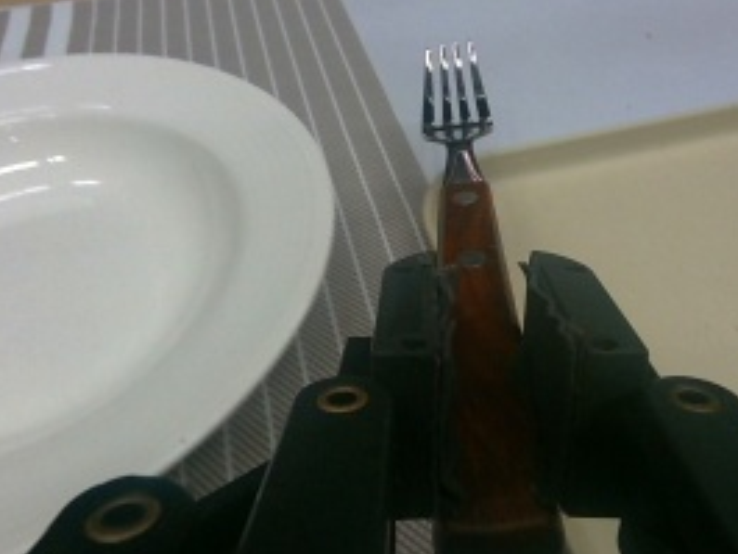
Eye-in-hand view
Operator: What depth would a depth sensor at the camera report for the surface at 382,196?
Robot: about 24.4 cm
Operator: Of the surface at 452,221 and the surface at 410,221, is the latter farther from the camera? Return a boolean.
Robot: true
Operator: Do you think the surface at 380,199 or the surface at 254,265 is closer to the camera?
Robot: the surface at 254,265
